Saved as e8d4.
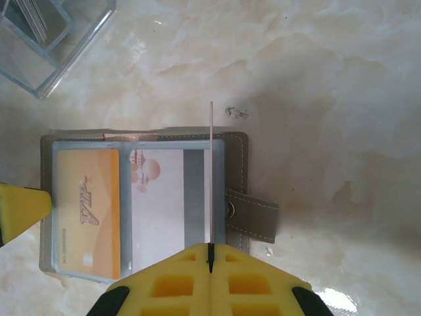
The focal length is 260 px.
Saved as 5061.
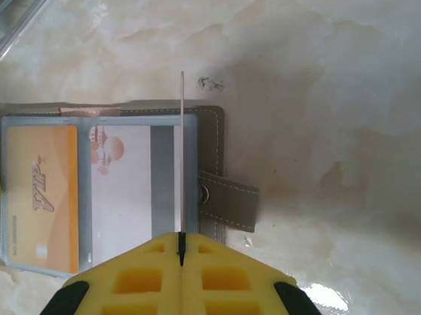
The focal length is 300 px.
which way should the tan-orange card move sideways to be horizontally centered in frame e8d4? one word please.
Right

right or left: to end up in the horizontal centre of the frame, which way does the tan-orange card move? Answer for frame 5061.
Right

